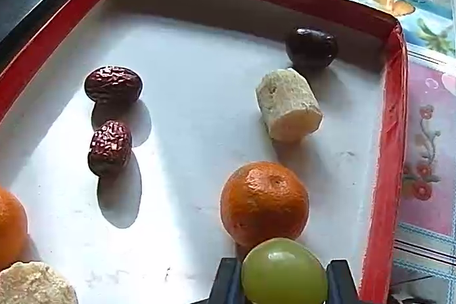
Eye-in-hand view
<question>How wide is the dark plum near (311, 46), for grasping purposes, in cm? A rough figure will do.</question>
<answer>Maybe 3 cm.</answer>
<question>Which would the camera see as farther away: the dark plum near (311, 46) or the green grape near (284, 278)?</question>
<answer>The dark plum is further.</answer>
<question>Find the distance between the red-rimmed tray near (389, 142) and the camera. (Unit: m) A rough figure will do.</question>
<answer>It's 0.20 m away.</answer>
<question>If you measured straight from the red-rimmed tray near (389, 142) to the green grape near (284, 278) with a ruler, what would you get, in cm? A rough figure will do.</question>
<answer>Estimated: 11 cm.</answer>
